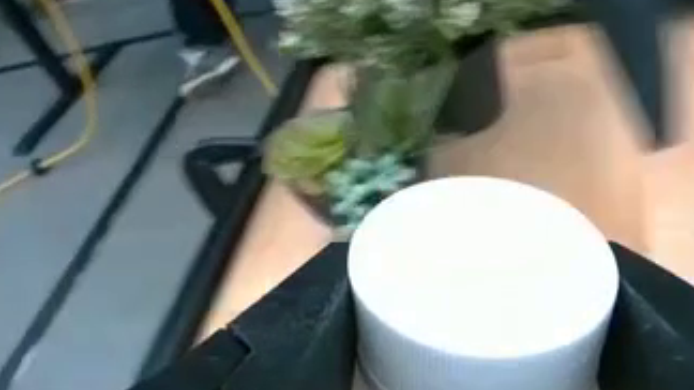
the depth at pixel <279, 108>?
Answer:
62.4 cm
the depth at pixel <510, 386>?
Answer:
8.9 cm
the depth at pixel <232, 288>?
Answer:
50.1 cm
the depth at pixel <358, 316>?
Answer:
9.9 cm
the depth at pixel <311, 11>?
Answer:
45.4 cm
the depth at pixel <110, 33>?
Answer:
333.8 cm
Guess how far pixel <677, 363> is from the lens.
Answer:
7.4 cm
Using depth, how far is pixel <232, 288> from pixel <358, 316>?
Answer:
41.3 cm
